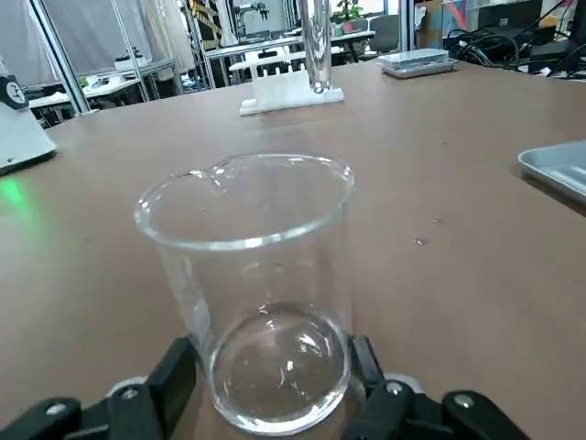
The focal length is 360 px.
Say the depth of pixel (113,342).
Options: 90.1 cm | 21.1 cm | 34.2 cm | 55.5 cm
21.1 cm
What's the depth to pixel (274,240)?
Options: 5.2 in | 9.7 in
5.2 in
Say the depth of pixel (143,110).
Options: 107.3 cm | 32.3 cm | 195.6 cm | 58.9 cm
107.3 cm
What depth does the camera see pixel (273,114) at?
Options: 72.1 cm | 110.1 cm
72.1 cm
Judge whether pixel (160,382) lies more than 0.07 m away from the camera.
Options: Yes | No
Yes
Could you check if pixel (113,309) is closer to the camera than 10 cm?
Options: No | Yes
No
